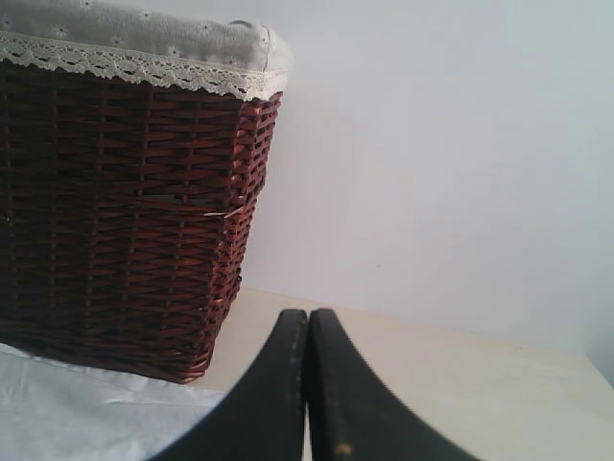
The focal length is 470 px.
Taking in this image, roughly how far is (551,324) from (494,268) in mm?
131

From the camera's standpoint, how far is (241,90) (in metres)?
0.402

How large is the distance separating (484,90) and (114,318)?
514mm

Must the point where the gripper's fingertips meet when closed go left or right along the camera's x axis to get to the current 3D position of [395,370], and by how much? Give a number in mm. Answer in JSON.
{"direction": "right", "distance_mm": 115}

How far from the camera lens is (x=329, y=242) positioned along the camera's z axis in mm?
695

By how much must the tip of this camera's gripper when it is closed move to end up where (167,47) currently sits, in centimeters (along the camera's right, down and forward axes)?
(-10.6, -15.9, 24.9)

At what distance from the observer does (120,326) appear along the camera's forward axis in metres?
0.499

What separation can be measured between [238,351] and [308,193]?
9.19 inches

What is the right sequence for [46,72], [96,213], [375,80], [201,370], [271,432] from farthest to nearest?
[375,80] → [201,370] → [96,213] → [46,72] → [271,432]

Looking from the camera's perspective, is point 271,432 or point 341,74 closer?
point 271,432

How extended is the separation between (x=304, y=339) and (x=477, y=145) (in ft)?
1.938

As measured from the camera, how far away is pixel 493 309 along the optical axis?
0.716 metres

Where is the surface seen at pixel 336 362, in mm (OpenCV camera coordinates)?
(6, 28, 89)

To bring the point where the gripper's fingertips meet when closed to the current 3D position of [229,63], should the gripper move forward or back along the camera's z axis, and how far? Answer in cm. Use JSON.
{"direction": "forward", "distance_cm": 26.8}

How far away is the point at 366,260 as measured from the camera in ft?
2.303

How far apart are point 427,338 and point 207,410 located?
0.347 metres

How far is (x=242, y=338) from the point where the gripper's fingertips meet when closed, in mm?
510

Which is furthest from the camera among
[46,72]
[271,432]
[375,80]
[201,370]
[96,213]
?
[375,80]

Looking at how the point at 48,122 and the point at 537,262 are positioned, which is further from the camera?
the point at 537,262

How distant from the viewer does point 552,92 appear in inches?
23.74

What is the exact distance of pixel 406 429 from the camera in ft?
0.224

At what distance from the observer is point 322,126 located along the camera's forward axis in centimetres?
63.5

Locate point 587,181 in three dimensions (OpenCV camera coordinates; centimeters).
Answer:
(37.8, -3.9, 63.9)

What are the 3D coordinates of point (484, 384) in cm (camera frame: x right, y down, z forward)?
(22.9, 22.1, 60.9)

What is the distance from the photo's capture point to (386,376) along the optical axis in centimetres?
58.4

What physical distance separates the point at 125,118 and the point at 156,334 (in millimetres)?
229

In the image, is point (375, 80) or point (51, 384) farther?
point (375, 80)
